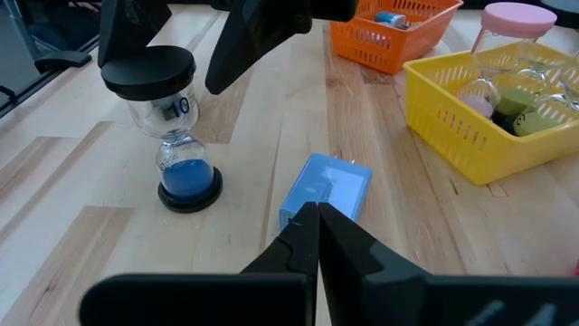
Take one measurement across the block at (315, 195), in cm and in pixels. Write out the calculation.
Actual size ~ 4.4 cm
Endpoints: (291, 188), (360, 209)
Size in the image = sqrt((360 - 291)**2 + (209 - 188)**2) = 72 px
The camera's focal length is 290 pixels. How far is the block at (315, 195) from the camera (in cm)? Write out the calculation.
Depth = focal length * actual size / size in the image = 290 * 4.4 / 72 = 17.7 cm
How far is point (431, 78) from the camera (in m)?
0.259
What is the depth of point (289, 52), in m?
0.397
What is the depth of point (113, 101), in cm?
30.7
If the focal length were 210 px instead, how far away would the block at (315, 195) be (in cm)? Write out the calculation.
Depth = focal length * actual size / size in the image = 210 * 4.4 / 72 = 12.8 cm
